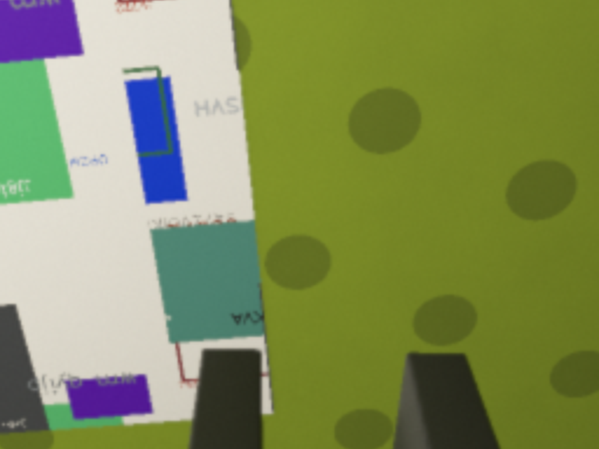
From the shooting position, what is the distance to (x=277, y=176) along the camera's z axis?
0.30m

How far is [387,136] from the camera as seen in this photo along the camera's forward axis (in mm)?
295

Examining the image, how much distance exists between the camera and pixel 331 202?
30.6cm

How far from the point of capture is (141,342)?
1.089ft

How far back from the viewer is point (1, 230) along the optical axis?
0.30 metres

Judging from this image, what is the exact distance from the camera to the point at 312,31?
274 millimetres
